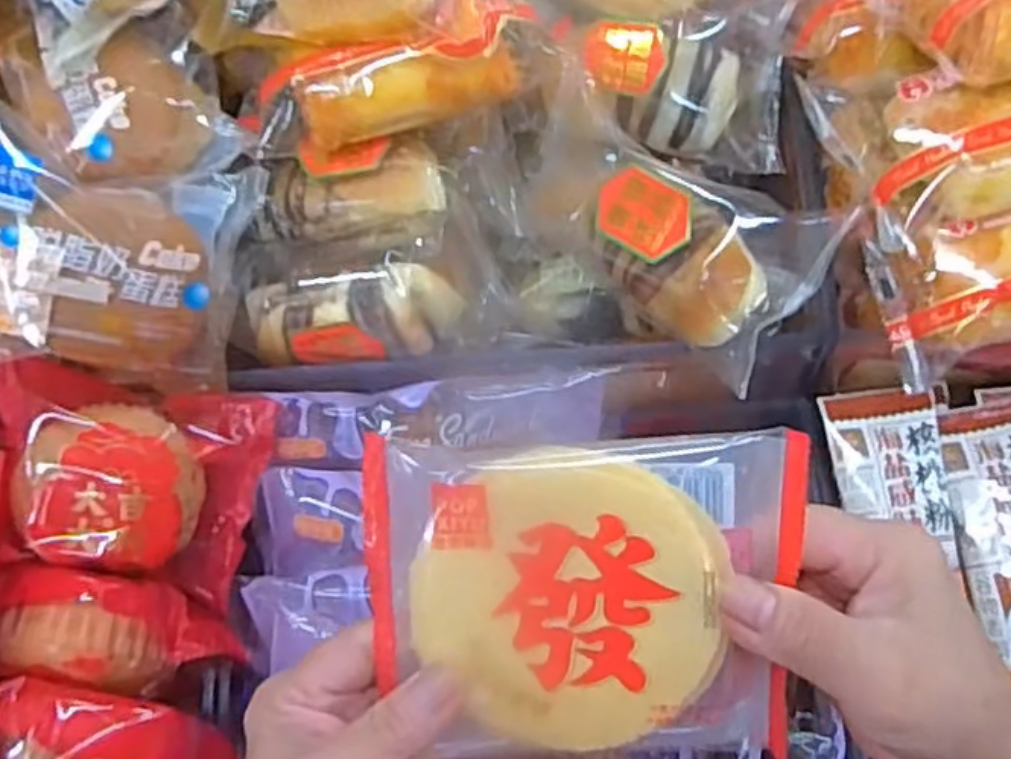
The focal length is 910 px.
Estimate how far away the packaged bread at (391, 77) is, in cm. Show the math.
Opposite edges: (257, 122), (566, 29)
Actual span ≈ 14.9 cm
Span in pixels = √((566 − 257)² + (122 − 29)²) = 323 px
Distance = focal length × actual span / span in pixels = 910 × 14.9 / 323 = 42.0 cm
